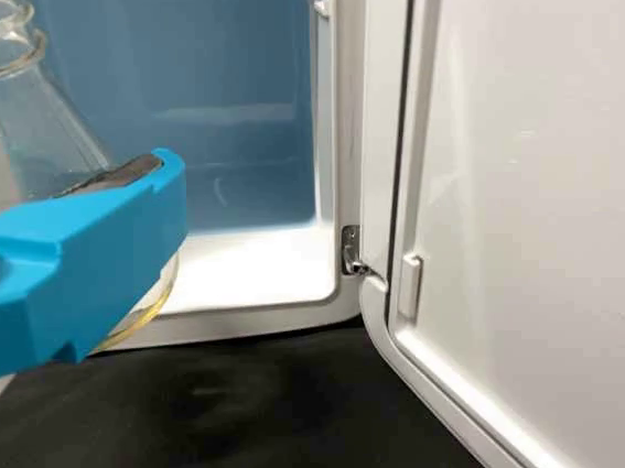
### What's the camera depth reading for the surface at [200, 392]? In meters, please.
0.280

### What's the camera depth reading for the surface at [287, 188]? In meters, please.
0.431

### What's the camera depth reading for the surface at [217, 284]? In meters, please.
0.317

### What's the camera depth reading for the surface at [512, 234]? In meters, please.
0.183

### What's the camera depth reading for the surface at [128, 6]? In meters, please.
0.389

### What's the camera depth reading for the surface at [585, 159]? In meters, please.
0.150

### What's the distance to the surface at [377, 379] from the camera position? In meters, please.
0.284

